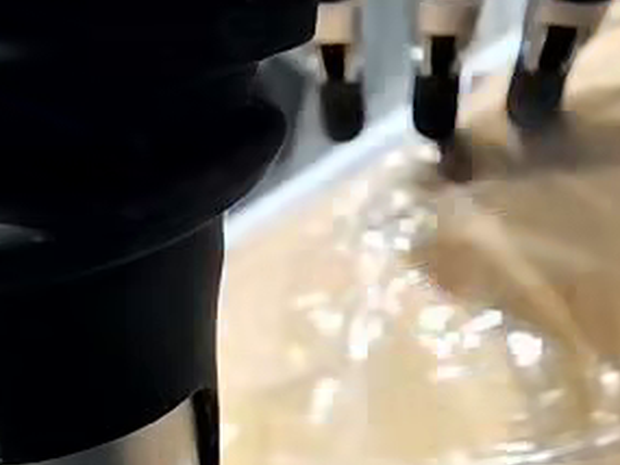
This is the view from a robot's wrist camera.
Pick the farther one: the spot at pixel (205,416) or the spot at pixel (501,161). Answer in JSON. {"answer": "spot at pixel (501,161)"}
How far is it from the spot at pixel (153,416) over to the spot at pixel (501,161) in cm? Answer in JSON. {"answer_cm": 11.3}
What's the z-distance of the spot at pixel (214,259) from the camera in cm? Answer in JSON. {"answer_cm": 6.8}
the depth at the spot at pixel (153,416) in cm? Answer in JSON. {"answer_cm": 6.5}
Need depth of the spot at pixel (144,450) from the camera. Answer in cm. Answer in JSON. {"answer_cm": 6.6}
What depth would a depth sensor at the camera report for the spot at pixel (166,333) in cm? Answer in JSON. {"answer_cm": 6.3}
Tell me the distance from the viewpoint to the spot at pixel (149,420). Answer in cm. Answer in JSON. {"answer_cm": 6.5}
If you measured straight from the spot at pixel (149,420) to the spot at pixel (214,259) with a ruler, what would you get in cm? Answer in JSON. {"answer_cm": 1.7}
